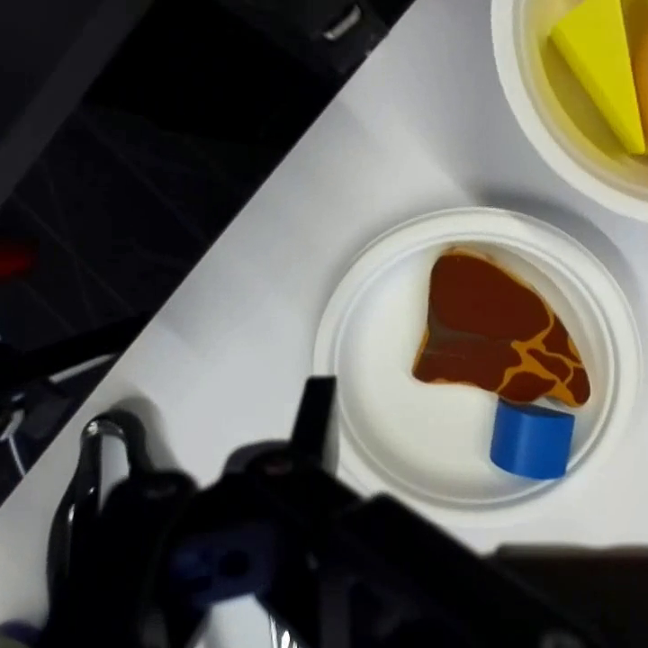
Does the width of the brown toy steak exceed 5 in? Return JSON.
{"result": false}
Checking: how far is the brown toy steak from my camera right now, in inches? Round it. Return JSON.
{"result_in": 11}
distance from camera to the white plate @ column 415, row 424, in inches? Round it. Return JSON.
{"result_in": 12}
